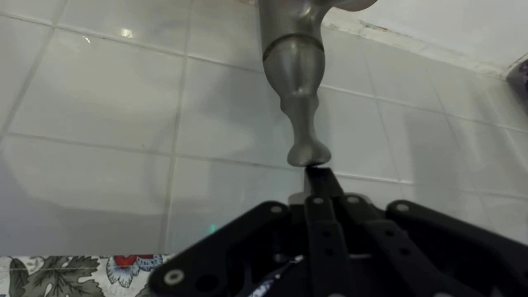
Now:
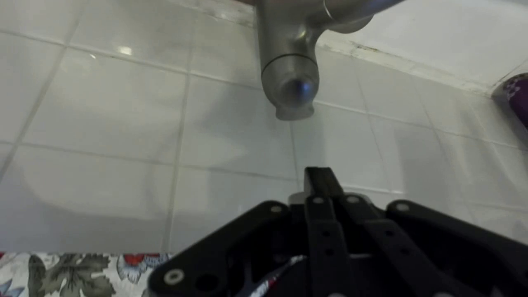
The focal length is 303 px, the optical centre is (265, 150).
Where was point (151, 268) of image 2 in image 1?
[144, 270]
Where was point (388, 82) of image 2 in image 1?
[398, 64]
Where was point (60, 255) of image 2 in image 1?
[44, 259]
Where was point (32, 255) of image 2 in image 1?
[13, 259]
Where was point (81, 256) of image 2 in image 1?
[68, 259]
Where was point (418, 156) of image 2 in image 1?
[428, 143]
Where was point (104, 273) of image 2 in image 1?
[92, 277]
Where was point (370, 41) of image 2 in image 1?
[379, 19]
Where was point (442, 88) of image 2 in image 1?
[455, 70]
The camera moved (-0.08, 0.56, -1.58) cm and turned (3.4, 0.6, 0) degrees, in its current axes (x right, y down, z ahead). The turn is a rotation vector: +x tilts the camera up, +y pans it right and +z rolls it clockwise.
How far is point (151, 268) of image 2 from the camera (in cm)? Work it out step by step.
In image 1: (144, 270)
Lens distortion: small
Corrected for the turn = (144, 270) rotated by (-3.4, -0.6, 0) degrees = (137, 292)
Shift in y = 292 - 268 = 24 px
Pixels from centre = 292 - 150 = 142 px
Depth = (focal length * move down - pixels from centre * move ahead) / shift = (303 * 0.56 - 142 * (-1.58)) / 24 = (169.68 - (-224.36)) / 24 = 394.04 / 24 = 16.4 cm
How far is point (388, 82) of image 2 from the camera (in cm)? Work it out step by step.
In image 1: (398, 64)
Lens distortion: small
Corrected for the turn = (398, 64) rotated by (-3.4, -0.6, 0) degrees = (392, 83)
Shift in x = 392 - 388 = 4 px, too small to triangulate
Depth by eye ~ 43.4 cm
